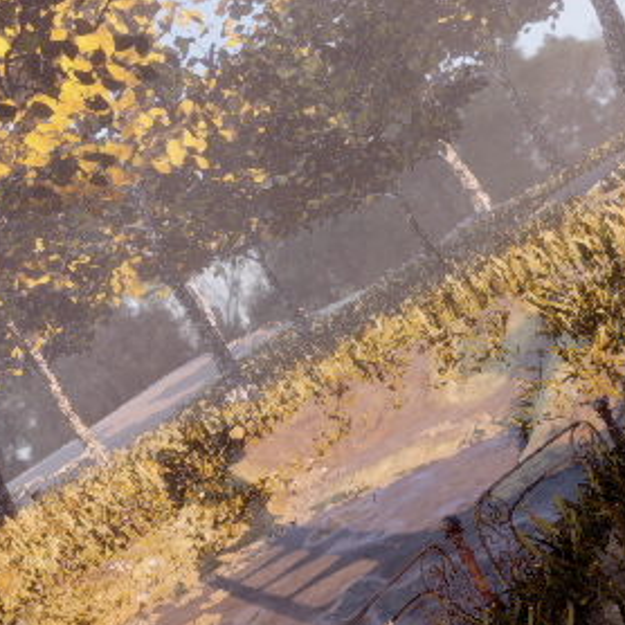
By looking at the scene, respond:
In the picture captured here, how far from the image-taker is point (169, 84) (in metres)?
42.6

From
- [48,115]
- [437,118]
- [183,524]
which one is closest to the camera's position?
[183,524]

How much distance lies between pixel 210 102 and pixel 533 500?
49690 millimetres

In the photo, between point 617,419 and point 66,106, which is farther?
point 66,106

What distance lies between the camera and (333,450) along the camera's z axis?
58.2 ft

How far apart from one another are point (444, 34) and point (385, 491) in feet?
149

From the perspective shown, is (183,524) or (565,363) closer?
(565,363)

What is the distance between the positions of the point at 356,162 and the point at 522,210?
512 inches

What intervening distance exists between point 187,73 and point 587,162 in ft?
91.4

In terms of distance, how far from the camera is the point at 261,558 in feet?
42.5

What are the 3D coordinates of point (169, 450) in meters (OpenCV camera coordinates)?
(-3.61, 3.54, 17.69)

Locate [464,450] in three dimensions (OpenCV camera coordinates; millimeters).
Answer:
(2789, 2626, 13230)

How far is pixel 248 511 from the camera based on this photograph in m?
15.6

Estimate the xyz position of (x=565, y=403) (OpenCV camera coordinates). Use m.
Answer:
(3.64, 1.37, 10.43)

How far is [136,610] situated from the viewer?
13.8 metres

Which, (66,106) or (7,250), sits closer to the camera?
(66,106)

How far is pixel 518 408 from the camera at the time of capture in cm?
1367

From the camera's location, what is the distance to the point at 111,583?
14.6 metres

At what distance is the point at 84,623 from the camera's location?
533 inches

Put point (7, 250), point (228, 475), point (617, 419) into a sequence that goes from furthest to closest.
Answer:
point (7, 250)
point (228, 475)
point (617, 419)

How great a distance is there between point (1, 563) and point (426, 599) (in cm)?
1676

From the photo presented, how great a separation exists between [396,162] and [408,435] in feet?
90.3

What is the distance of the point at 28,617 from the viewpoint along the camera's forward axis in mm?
14025
